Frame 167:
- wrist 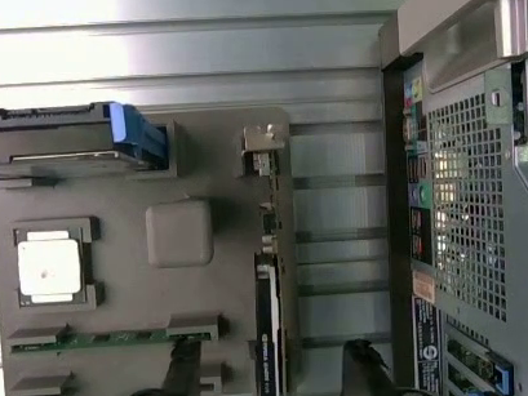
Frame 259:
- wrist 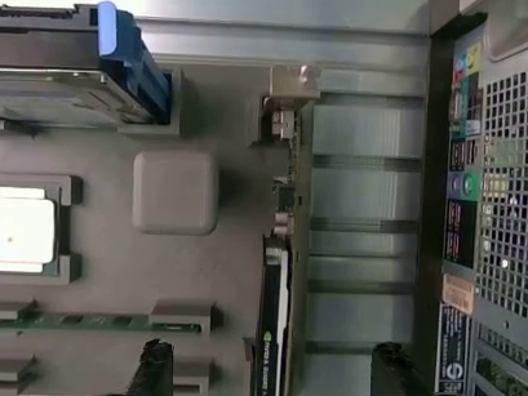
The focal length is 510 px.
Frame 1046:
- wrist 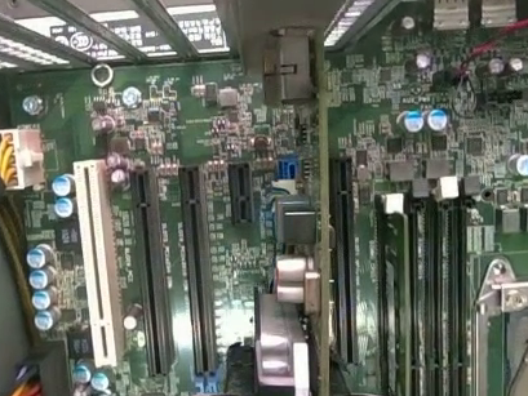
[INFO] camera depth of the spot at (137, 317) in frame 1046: 0.217 meters
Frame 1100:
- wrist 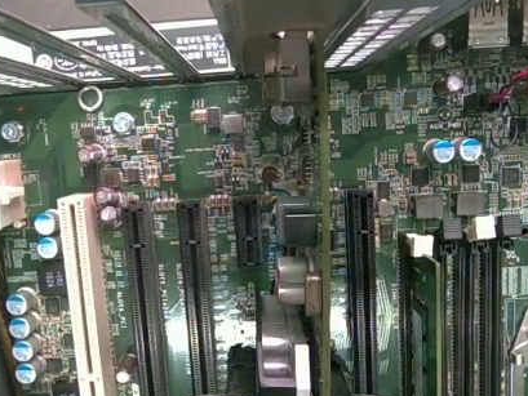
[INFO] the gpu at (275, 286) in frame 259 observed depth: 0.241 meters
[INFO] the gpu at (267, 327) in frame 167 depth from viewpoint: 0.296 meters
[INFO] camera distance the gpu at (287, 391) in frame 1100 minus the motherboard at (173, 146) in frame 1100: -0.079 meters
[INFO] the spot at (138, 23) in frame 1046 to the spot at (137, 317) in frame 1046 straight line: 0.126 meters
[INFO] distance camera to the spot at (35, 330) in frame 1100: 0.191 meters
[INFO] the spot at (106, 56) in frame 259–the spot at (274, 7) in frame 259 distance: 0.190 meters
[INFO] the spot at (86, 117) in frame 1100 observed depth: 0.184 meters
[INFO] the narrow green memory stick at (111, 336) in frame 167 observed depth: 0.357 meters
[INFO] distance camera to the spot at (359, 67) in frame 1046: 0.209 meters
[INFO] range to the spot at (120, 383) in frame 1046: 0.222 meters
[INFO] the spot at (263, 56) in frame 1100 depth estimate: 0.135 meters
